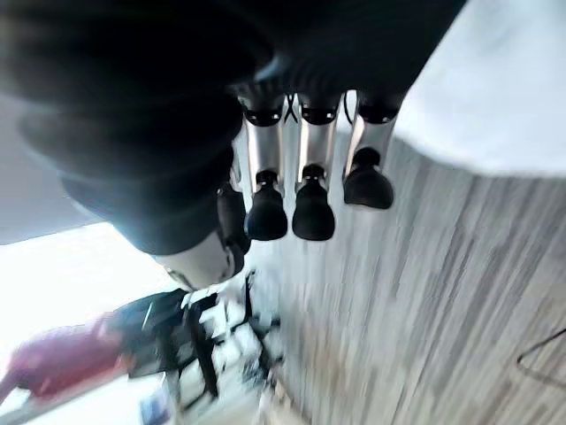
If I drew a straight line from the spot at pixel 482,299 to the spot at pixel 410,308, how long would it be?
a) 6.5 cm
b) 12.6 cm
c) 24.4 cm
c

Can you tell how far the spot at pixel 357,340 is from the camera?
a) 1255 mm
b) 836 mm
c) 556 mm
a

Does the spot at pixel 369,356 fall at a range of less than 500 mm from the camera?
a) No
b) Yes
a

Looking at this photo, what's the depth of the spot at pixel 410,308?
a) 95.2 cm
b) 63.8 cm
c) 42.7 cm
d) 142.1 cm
a

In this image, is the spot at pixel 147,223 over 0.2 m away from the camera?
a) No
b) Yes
a

